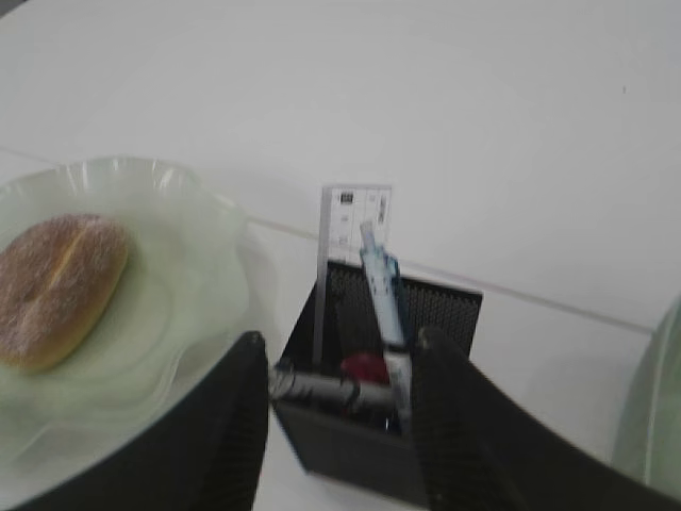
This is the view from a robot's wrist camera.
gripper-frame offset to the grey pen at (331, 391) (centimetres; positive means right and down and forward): [-0.1, 6.9, 6.3]
